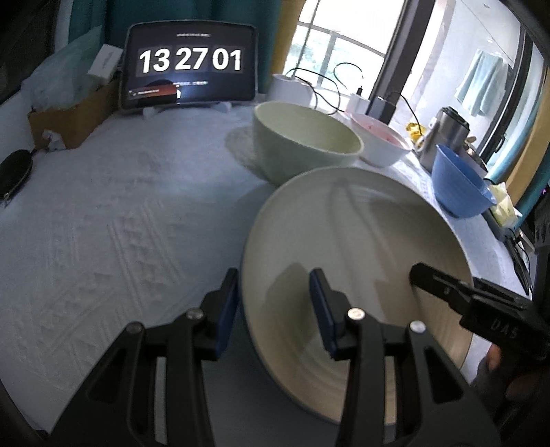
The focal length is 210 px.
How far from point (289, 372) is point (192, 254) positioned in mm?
104

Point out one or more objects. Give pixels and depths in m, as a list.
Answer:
- plate (354, 261): 0.151 m

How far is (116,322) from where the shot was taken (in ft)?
0.320

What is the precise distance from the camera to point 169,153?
0.703 feet

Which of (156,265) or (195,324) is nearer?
(195,324)

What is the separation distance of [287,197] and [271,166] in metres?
0.056

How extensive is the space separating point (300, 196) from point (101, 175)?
212 mm

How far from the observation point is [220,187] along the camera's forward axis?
0.197 metres

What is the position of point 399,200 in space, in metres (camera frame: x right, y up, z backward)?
(0.120, 0.020, -0.177)

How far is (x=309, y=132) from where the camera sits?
0.248 meters

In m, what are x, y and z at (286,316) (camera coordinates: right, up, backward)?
(0.007, -0.053, -0.110)

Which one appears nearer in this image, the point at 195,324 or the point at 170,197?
the point at 195,324

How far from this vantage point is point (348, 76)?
167.1cm

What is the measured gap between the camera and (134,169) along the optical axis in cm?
18.6

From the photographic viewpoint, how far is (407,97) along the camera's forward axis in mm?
1649

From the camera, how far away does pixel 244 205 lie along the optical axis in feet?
0.621

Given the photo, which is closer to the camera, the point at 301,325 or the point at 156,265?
the point at 301,325

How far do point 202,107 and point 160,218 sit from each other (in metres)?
0.254
